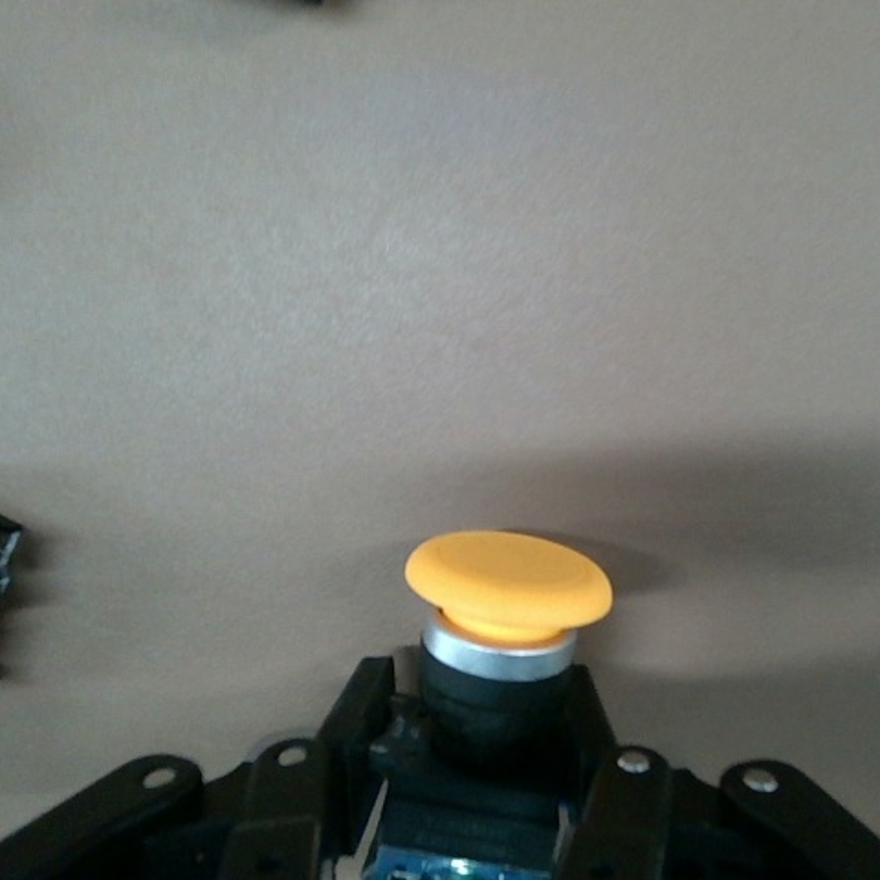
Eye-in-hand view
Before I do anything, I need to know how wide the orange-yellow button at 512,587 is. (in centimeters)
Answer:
Approximately 3.8 centimeters.
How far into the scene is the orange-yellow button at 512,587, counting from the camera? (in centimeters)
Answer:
Approximately 13.2 centimeters.
